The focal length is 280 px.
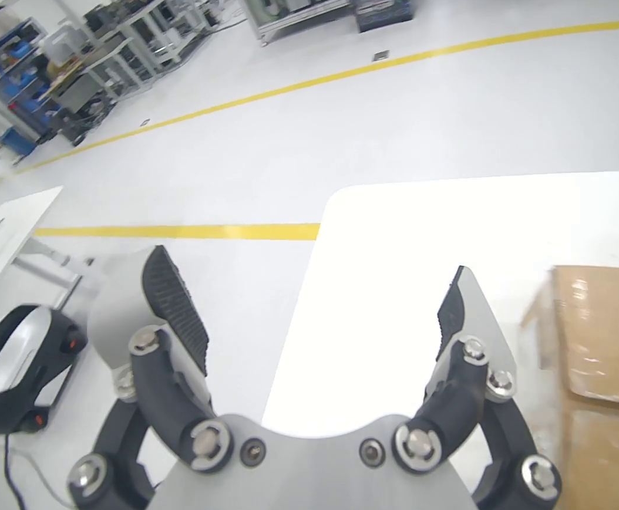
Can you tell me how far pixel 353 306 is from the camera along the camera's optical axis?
1.407 ft

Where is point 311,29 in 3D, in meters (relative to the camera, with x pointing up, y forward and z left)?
(2.224, 2.680, -0.017)

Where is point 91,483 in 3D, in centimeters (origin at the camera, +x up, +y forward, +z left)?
(-5.3, 6.1, 5.0)

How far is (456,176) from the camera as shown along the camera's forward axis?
123.8cm

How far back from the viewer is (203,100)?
2.783 meters

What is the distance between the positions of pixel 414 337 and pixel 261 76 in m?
2.861

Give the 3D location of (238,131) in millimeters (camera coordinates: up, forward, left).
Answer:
(966, 2190, 559)

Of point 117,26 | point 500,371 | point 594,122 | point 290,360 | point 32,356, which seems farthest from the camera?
point 117,26

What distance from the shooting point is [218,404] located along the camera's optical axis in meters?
1.115

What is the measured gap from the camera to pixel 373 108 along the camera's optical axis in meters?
1.711

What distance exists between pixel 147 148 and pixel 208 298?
2061 millimetres

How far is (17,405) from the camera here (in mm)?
1293

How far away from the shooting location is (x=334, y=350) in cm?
41.0

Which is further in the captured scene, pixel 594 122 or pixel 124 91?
pixel 124 91

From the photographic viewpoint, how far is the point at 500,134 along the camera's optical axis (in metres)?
1.269

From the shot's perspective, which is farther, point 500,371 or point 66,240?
point 66,240

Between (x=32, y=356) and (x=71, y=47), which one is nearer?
(x=32, y=356)

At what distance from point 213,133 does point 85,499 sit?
2.614 m

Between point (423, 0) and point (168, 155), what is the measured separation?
99.44 inches

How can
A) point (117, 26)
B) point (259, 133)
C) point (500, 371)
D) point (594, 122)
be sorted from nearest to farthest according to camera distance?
point (500, 371), point (594, 122), point (259, 133), point (117, 26)

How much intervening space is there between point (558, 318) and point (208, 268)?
150.5cm

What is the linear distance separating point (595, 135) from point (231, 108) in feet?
8.112

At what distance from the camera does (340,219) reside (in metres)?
0.513
